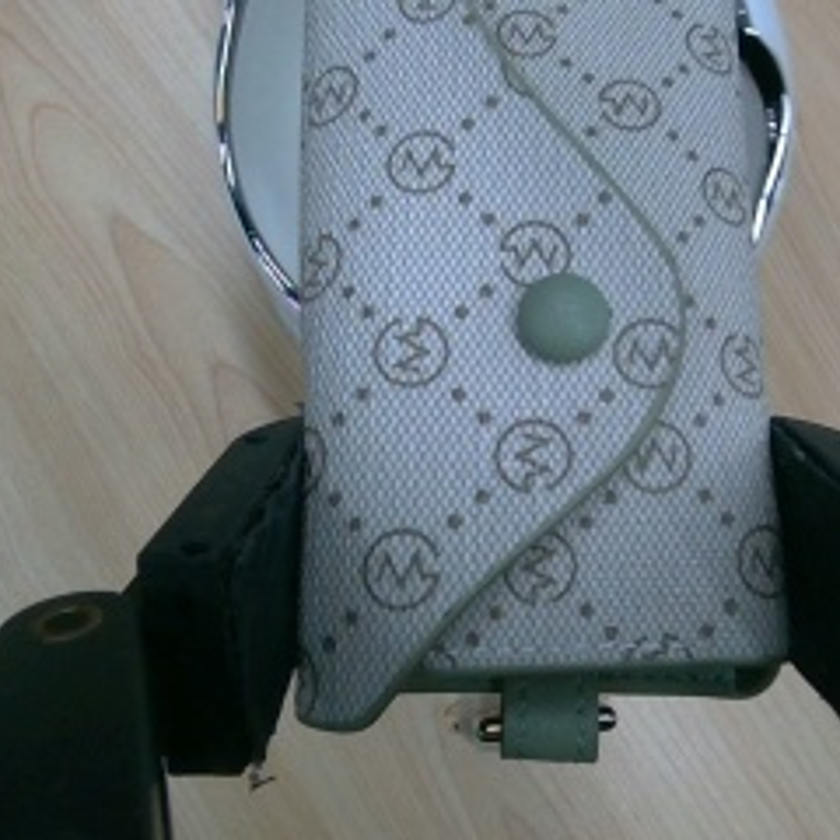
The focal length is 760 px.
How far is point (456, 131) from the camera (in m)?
0.09
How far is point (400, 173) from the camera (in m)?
0.09
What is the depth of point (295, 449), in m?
0.09
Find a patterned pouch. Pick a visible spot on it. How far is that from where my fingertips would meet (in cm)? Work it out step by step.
Where the fingertips would meet: at (538, 463), depth ≈ 11.2 cm
Patterned pouch: at (533, 351), depth ≈ 8.5 cm
Forward = object depth - fingertip depth = 8.5 - 11.2 = -2.7 cm
Right of the fingertips ≈ -0.3 cm
Down from the fingertips ≈ -1.4 cm
Straight-line distance = sqrt(forward^2 + right^2 + down^2) = sqrt((-2.7)^2 + (-0.3)^2 + (-1.4)^2) = 3.1 cm
